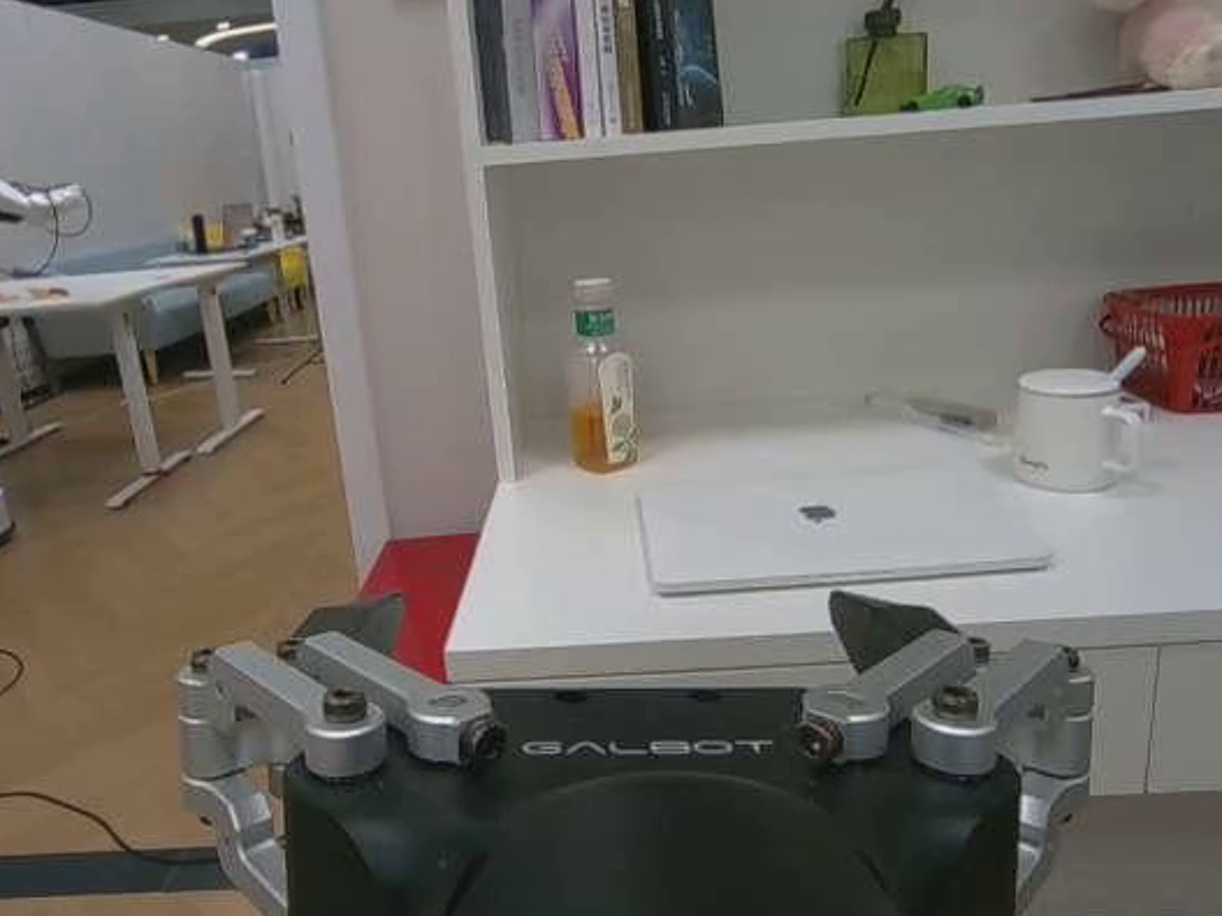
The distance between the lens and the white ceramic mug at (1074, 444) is 79 centimetres.
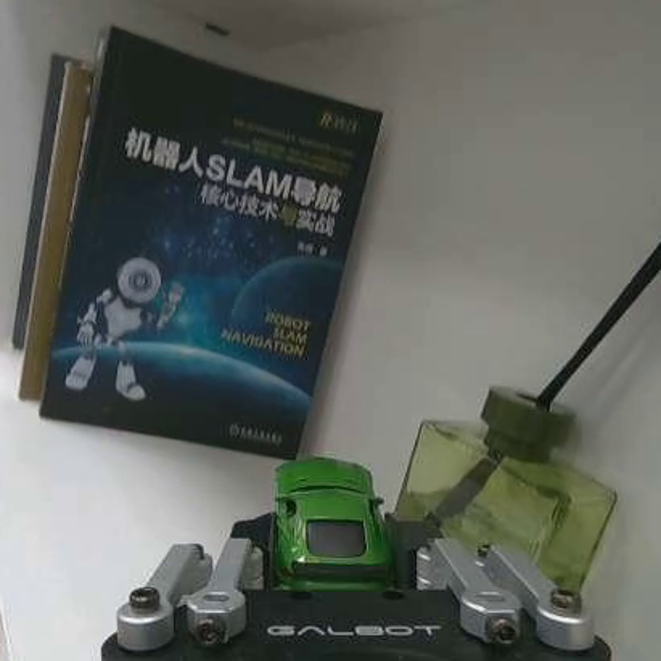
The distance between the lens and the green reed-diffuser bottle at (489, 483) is 28 centimetres.
